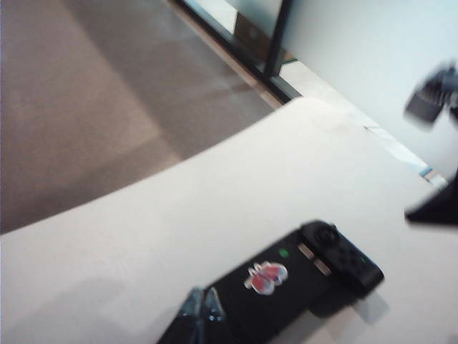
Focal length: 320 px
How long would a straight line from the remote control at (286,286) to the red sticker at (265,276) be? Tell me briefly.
Estimated: 25 mm.
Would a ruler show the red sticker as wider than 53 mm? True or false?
False
